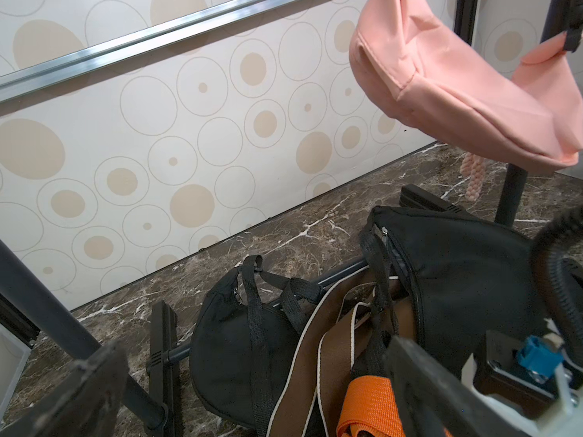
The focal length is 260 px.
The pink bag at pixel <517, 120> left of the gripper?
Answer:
no
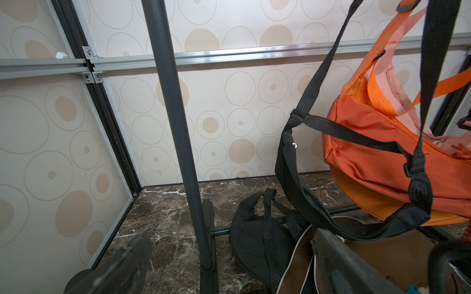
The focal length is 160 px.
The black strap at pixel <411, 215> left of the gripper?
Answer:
no
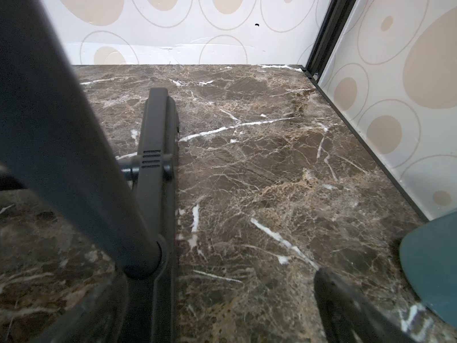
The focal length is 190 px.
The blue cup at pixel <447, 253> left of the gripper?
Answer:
no
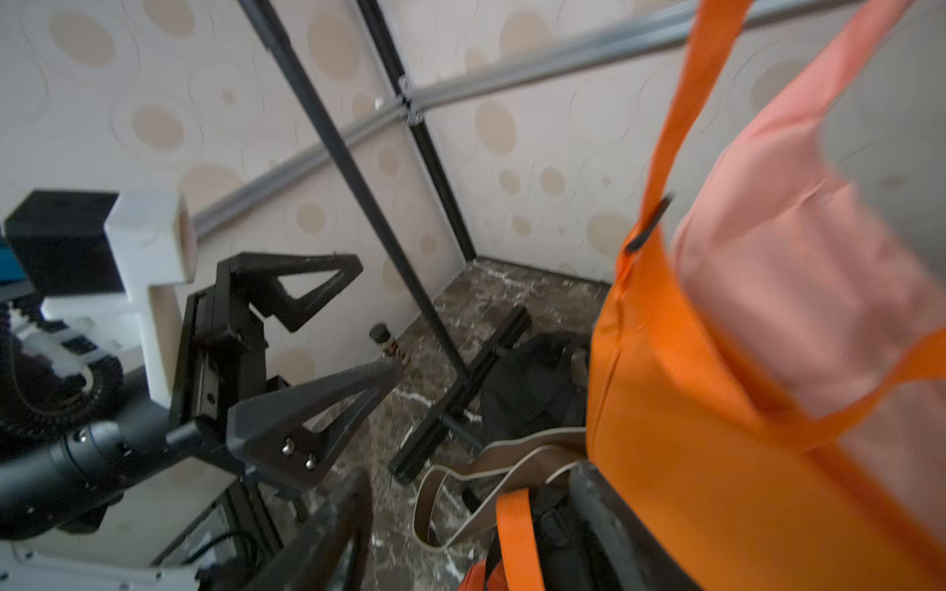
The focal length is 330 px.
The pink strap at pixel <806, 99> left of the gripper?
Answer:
no
